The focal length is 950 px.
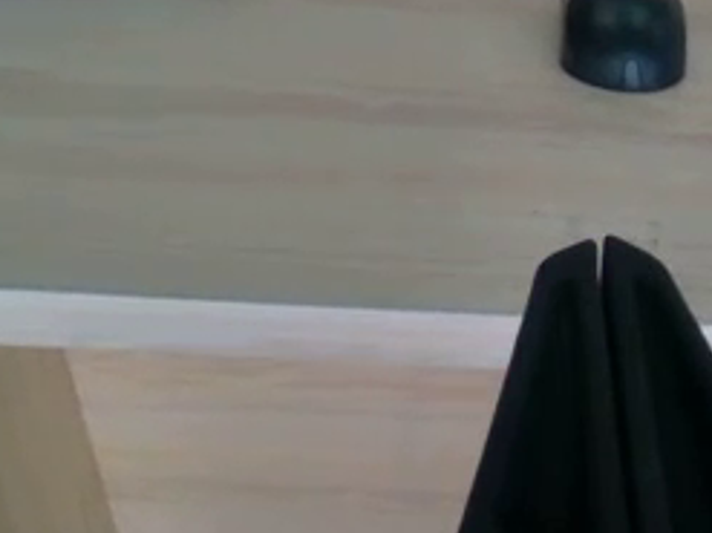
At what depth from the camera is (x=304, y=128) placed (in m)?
0.325

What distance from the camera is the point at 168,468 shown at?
39.59 inches

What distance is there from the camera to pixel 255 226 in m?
0.271

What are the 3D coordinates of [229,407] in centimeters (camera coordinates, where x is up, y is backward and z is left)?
(-14.2, -94.8, 12.3)

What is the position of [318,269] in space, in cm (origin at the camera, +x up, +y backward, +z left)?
(-0.1, -25.3, 0.9)

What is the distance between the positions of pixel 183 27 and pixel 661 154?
0.679 ft

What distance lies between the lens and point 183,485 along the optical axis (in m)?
1.018

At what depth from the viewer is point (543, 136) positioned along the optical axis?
320mm

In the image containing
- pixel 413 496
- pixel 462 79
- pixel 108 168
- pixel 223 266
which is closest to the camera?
pixel 223 266

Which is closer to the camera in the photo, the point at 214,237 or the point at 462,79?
the point at 214,237

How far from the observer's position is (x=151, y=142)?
31.7 cm

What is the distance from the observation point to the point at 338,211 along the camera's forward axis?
27.7cm

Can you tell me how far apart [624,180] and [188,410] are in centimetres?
72.6

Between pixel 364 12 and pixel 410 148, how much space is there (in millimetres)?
133

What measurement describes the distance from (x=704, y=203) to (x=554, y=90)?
95mm

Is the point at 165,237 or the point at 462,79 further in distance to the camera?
the point at 462,79

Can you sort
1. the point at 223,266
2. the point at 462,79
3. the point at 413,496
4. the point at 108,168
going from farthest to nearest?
the point at 413,496 > the point at 462,79 > the point at 108,168 > the point at 223,266

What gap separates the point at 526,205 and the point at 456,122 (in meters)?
0.063

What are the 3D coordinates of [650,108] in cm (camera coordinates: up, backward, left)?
(6.0, -34.1, -11.1)

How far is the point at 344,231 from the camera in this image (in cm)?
26.8

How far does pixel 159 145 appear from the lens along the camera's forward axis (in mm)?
315

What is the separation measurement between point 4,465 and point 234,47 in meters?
0.577

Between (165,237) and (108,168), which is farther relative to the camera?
(108,168)
